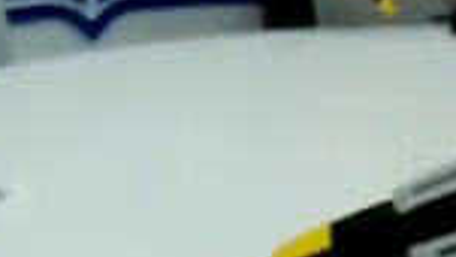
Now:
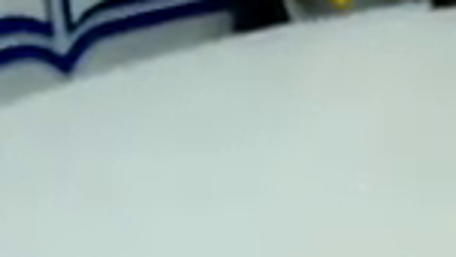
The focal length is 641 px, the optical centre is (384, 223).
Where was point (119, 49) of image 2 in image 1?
[148, 24]
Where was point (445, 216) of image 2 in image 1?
hidden
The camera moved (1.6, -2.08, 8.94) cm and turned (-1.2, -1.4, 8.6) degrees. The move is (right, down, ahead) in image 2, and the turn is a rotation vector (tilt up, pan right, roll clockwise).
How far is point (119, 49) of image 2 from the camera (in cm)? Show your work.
Match in image 1: (148, 24)
Lens distortion: too large to triangulate
Depth by eye ≈ 220.1 cm
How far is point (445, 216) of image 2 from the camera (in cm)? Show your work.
Match in image 1: hidden, so can't triangulate
Depth by eye ≈ 39.4 cm
